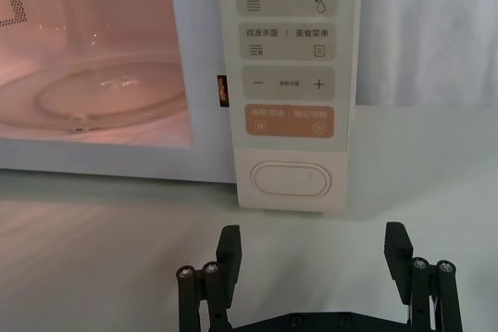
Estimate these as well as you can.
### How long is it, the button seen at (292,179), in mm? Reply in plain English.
Lengthwise, the button seen at (292,179) comes in at around 56 millimetres.

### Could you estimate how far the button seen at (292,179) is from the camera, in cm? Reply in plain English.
The button seen at (292,179) has a depth from the camera of 26.0 centimetres.

